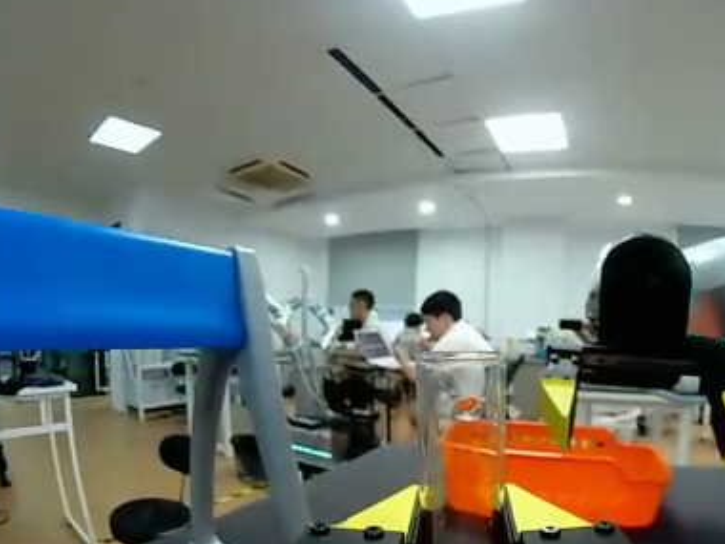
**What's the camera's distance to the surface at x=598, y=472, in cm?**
32.9 centimeters

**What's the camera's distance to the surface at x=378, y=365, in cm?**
245.0 centimeters

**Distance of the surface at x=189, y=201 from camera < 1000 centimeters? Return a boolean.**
true

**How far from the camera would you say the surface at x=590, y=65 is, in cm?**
198.9 centimeters

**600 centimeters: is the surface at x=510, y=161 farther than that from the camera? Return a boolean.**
false

